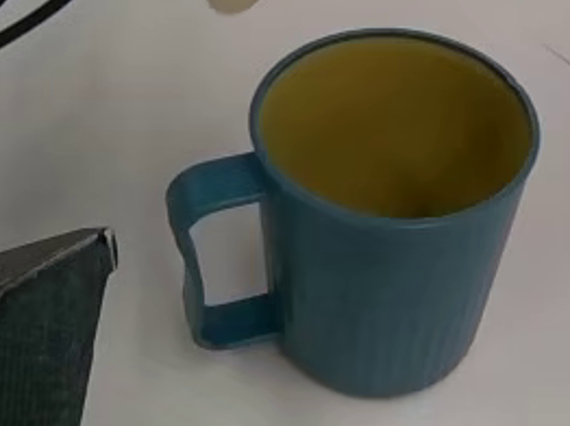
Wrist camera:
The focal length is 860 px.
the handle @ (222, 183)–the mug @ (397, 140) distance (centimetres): 7
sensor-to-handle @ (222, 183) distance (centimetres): 24
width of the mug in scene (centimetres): 8
